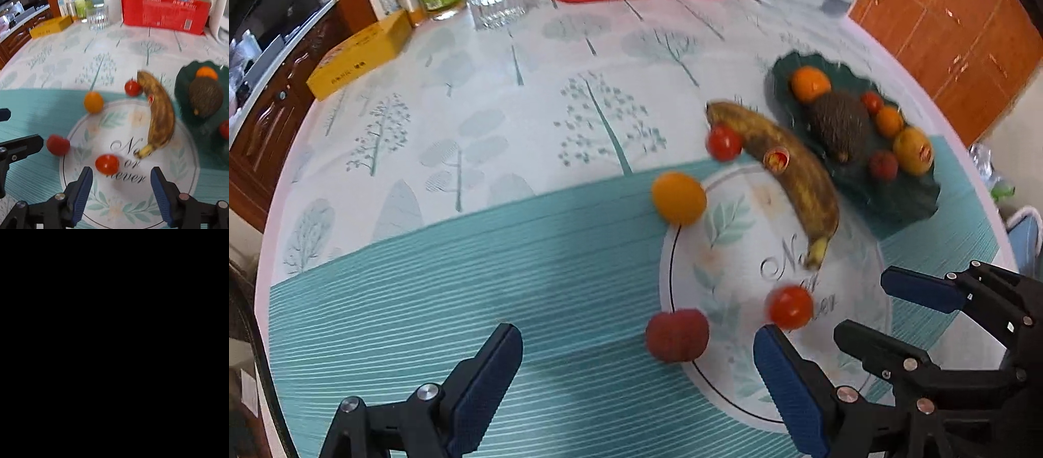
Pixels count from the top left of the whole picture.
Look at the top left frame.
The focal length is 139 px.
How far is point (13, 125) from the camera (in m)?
0.228
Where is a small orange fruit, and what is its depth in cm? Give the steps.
Position in the image: (94, 102)
Edge pixels: (83, 102), (104, 102)
Span in the image = 104 − 83 = 21 px
Physical span ≈ 3.2 cm
Depth = focal length × physical span / span in the image = 139 × 3.2 / 21 = 21.2 cm
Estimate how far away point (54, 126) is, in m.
0.219
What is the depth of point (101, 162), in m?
0.168
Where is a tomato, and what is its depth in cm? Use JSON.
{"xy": [132, 88], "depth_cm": 21.5}
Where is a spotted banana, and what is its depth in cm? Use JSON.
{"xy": [158, 113], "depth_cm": 18.0}
